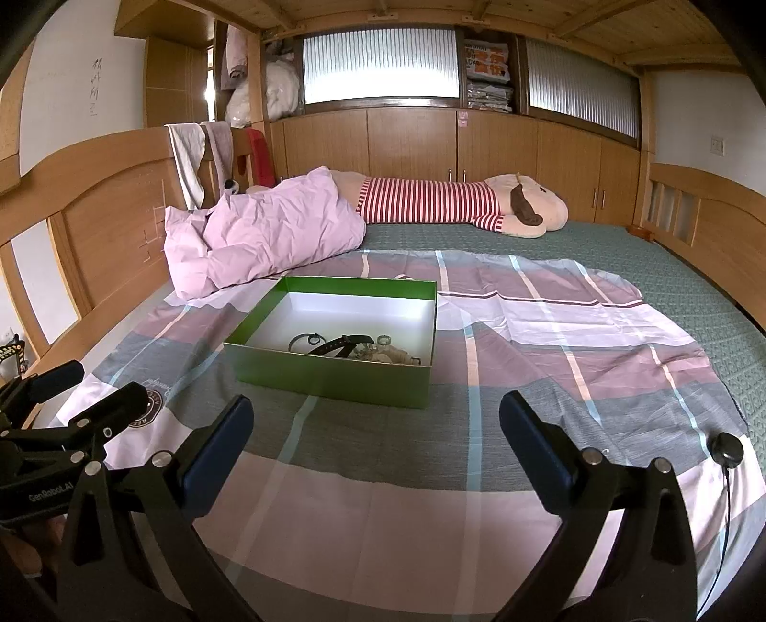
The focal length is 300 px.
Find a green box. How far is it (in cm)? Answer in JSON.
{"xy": [336, 305], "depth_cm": 53.0}
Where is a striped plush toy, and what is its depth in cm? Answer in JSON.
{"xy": [503, 204], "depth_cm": 94.8}
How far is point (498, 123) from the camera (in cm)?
101.6
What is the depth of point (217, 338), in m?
0.484
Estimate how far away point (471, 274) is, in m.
0.658
